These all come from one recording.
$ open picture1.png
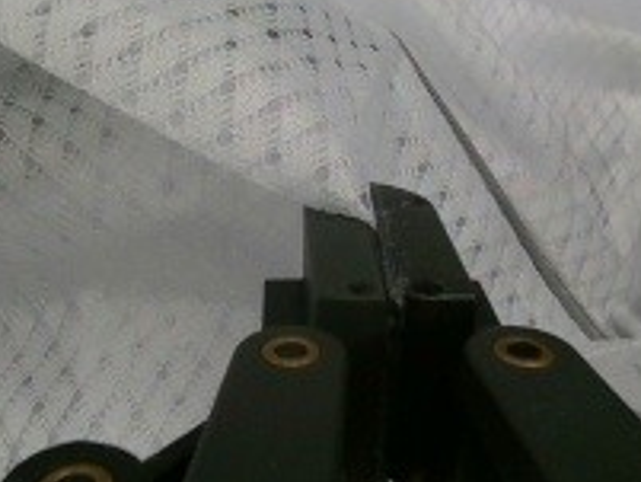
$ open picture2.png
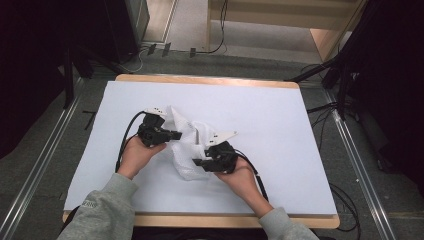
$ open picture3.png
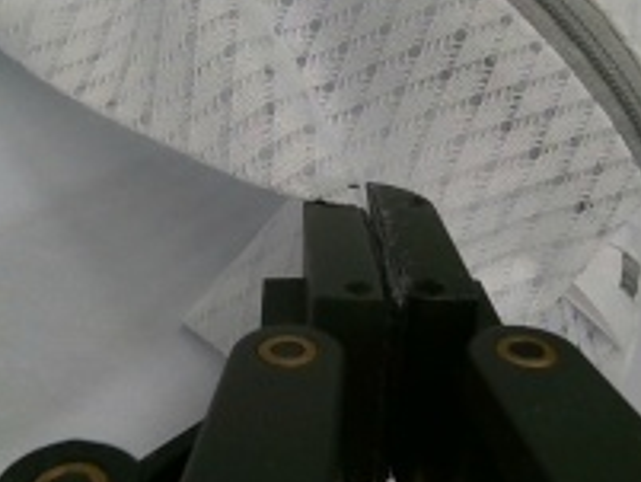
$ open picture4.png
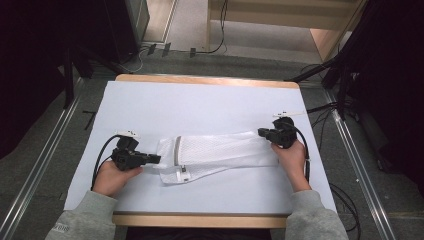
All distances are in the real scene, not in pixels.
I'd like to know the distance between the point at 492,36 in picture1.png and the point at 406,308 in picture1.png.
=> 17.0 cm
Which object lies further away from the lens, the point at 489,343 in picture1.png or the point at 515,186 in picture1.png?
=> The point at 515,186 in picture1.png
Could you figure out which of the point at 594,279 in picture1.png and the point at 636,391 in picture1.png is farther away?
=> The point at 594,279 in picture1.png
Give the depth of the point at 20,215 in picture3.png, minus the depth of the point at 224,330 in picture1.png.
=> -3.2 cm
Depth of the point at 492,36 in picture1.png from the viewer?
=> 22.9 cm
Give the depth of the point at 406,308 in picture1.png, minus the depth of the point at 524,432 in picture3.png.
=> 2.2 cm
